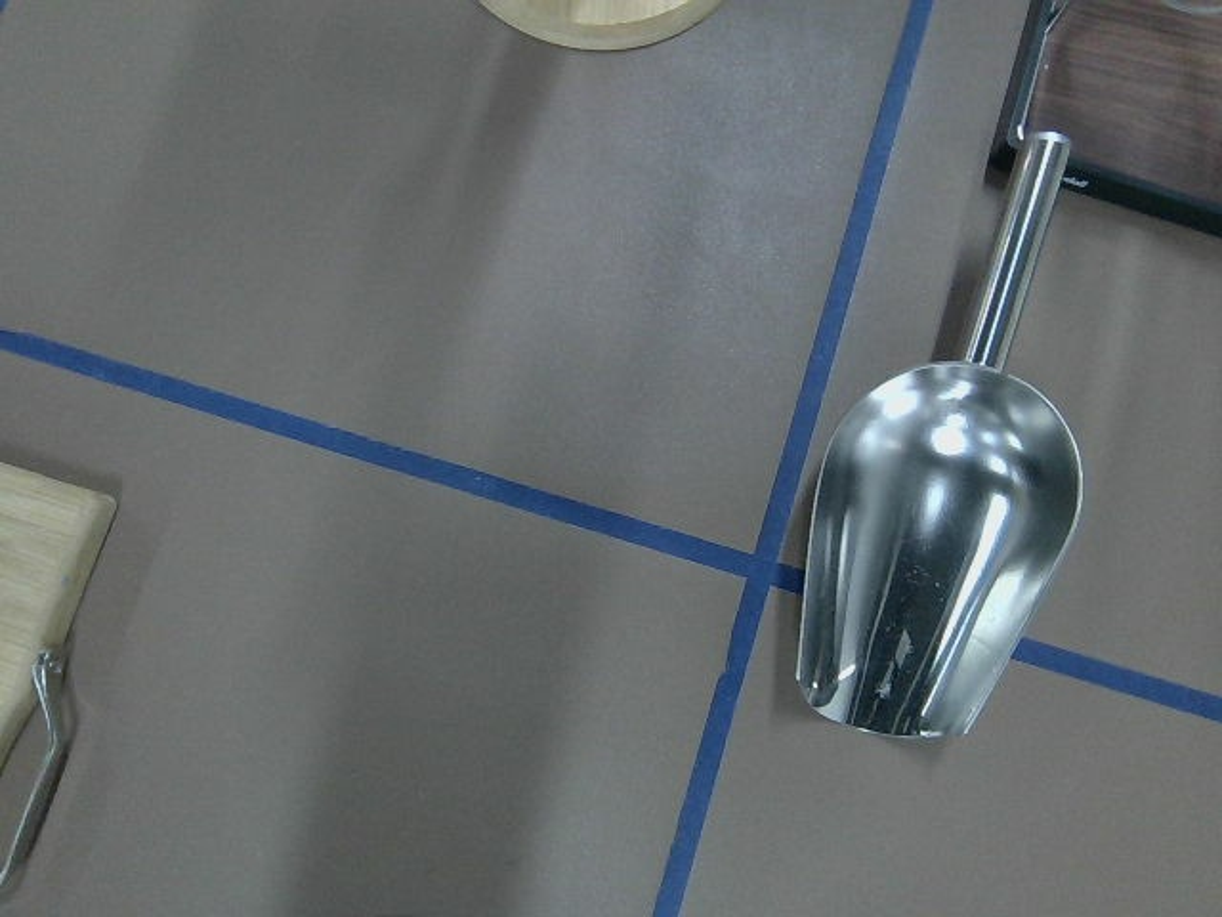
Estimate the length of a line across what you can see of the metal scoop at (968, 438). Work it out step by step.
Actual size ~ 8.3 cm
Edges: (875, 391), (1080, 494)
Size in the image = sqrt((1080 - 875)**2 + (494 - 391)**2) = 229 px
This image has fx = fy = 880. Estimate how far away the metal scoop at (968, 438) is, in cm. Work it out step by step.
Depth = focal length * actual size / size in the image = 880 * 8.3 / 229 = 31.9 cm
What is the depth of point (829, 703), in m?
0.34
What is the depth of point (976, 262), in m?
0.39
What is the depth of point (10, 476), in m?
0.35
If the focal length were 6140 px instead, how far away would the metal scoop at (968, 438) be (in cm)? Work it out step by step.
Depth = focal length * actual size / size in the image = 6140 * 8.3 / 229 = 222.5 cm
